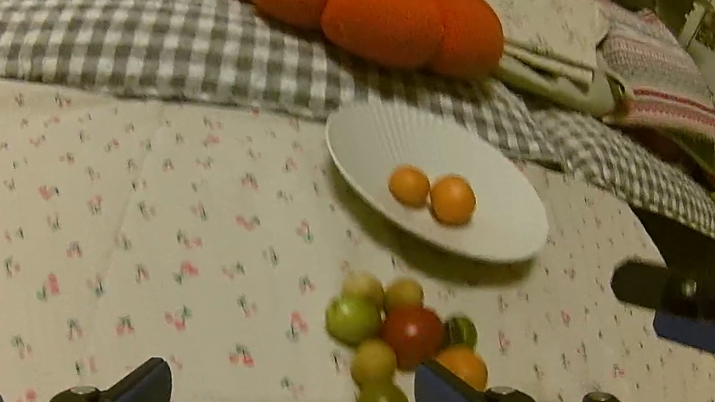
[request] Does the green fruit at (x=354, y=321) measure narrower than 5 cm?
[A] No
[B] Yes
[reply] [B] Yes
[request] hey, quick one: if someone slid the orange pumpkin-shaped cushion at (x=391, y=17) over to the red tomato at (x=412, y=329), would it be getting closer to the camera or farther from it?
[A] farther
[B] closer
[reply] [B] closer
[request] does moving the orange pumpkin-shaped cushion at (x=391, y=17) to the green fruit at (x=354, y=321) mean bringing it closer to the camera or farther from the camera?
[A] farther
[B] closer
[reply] [B] closer
